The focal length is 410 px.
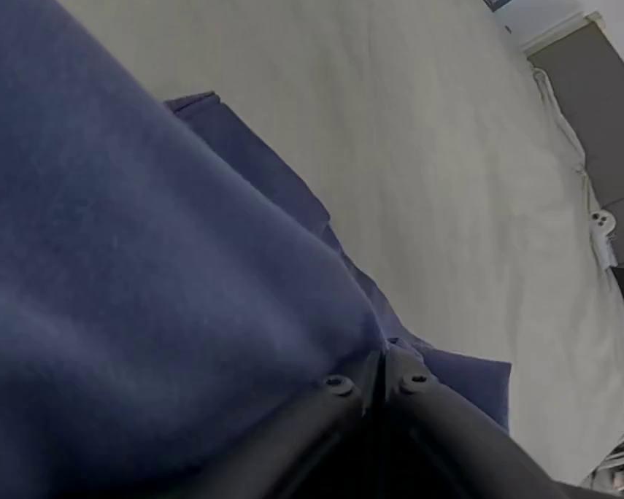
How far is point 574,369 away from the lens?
1.224ft

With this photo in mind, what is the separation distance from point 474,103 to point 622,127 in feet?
2.72

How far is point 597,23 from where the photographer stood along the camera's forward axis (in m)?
1.00

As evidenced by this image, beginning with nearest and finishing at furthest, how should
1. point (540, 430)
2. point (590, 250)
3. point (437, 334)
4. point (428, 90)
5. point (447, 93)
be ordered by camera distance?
point (437, 334) → point (540, 430) → point (428, 90) → point (447, 93) → point (590, 250)

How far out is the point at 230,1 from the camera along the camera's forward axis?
0.16 meters

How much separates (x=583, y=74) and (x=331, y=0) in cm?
116.5

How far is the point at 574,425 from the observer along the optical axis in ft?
1.07

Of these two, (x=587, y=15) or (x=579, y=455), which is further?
(x=587, y=15)

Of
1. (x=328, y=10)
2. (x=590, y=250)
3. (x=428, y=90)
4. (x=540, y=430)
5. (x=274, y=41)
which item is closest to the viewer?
(x=274, y=41)

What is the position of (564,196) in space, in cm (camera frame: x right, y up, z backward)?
(44.5, 8.1, -63.7)

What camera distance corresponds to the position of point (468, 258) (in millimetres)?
256

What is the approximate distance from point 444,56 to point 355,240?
1.007 feet

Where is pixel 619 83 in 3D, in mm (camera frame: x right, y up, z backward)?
(884, 452, -899)

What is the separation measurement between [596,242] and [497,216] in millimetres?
597

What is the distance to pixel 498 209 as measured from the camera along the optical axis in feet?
1.11

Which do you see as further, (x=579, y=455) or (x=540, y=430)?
(x=579, y=455)

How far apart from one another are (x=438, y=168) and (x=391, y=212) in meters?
0.09

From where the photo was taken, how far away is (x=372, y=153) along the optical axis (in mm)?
207

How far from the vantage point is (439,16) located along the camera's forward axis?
0.44 meters

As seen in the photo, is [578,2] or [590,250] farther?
[578,2]

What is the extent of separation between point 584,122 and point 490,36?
1.564ft

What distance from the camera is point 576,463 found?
307 mm

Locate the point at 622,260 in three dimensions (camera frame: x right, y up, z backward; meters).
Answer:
(0.723, -0.056, -0.797)
